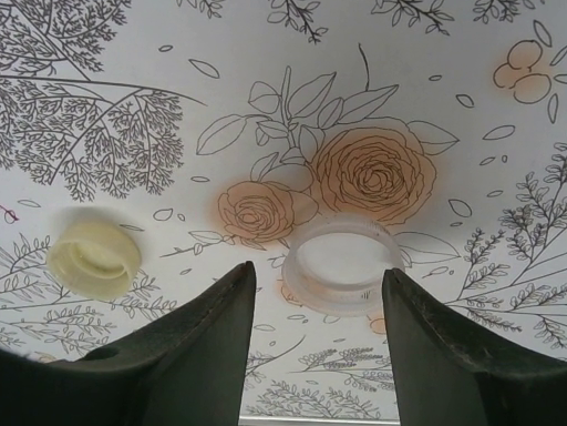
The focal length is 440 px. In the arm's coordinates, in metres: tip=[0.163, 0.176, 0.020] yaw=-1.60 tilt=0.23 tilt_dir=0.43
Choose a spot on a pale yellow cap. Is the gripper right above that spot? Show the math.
Pale yellow cap: at (95, 260)
Where the gripper would land: (322, 251)
Offset right in the image ≈ -0.089 m
Offset up in the image ≈ -0.011 m
Image right, in the arm's axes = (cos(yaw), sin(yaw)) = (cos(-1.60), sin(-1.60)) = (-0.029, -1.000)
Image up, in the arm's axes = (-sin(yaw), cos(yaw)) = (1.000, -0.029)
Move = offset right · image right + offset up · image up = -0.089 · (-0.029, -1.000) + (-0.011) · (1.000, -0.029) = (-0.008, 0.089) m
Target = tip + move = (0.163, 0.176) + (-0.008, 0.089) = (0.155, 0.265) m
Distance to move = √((-0.008)² + 0.089²) = 0.089 m
Lined up (within 0.02 m)? 0.089 ≥ 0.02, so no
